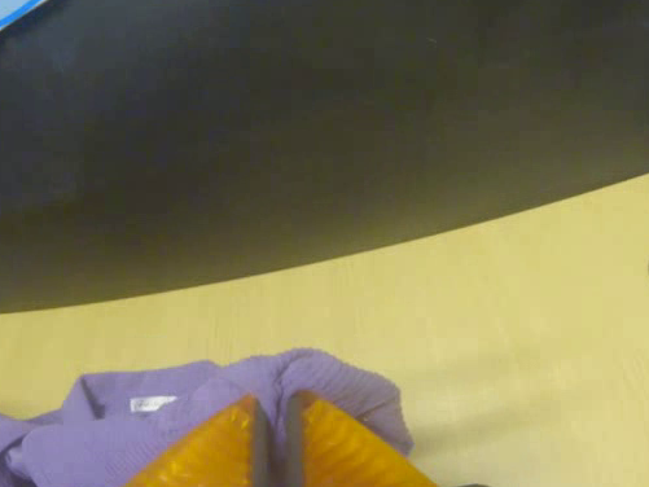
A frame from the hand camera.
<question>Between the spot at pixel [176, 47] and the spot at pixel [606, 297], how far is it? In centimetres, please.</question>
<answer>42.6cm</answer>
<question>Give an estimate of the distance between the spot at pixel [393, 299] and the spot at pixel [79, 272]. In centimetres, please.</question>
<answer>35.8cm</answer>
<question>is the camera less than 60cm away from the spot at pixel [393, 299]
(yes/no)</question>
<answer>Yes</answer>
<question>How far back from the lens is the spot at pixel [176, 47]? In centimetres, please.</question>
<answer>25.5cm</answer>
